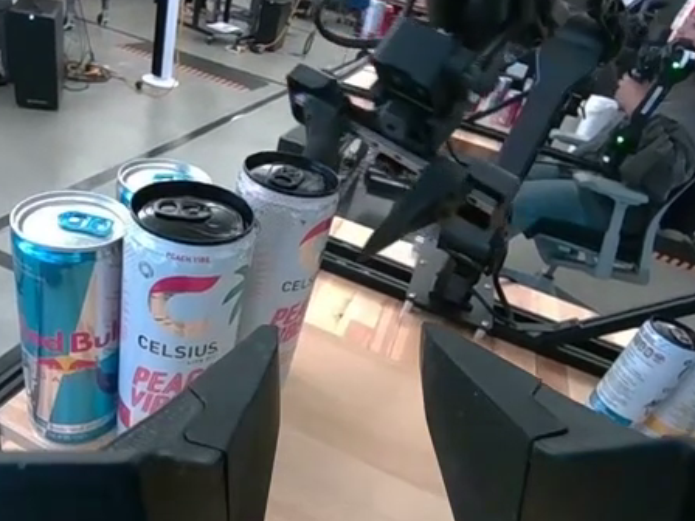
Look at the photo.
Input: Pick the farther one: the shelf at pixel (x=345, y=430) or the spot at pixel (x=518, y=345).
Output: The spot at pixel (x=518, y=345) is farther.
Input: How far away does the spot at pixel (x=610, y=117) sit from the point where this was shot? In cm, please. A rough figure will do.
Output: Somewhere near 178cm.
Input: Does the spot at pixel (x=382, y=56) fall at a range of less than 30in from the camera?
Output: Yes
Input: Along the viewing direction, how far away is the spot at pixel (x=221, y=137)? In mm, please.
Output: 3495mm or so.
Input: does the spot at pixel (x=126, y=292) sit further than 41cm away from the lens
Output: No
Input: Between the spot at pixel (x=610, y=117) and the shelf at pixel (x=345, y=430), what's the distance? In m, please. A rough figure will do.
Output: Roughly 1.80m in a straight line.
